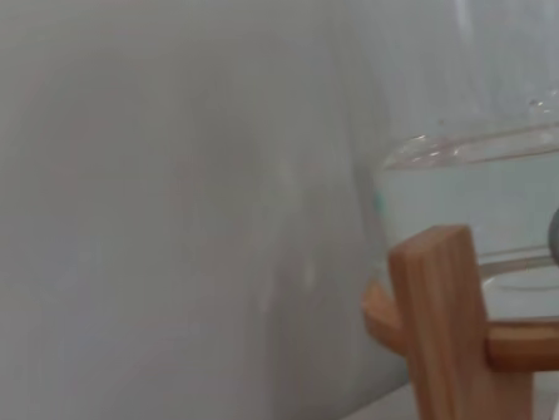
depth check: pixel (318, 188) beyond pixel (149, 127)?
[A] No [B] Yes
[B]
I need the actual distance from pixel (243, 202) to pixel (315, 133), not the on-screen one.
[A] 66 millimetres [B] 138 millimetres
[A]
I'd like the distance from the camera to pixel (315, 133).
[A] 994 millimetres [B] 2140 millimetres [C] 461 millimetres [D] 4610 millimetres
[C]
